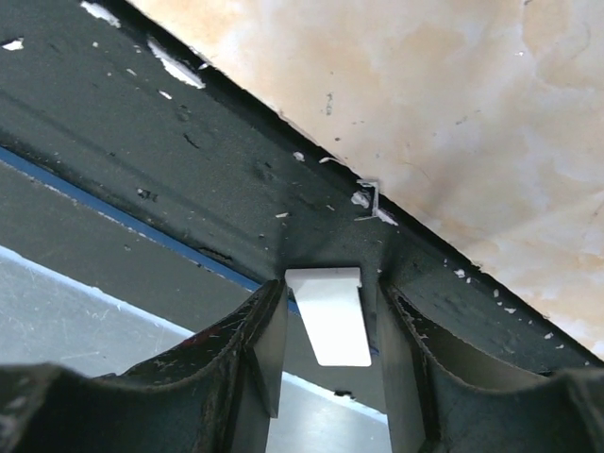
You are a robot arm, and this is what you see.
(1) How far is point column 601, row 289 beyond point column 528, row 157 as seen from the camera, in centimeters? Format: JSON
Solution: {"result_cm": 3.1}
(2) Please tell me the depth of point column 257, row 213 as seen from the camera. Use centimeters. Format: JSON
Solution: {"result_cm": 13.1}
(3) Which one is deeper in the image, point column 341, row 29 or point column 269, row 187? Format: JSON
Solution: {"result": "point column 269, row 187"}
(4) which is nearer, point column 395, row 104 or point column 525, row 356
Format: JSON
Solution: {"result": "point column 395, row 104"}
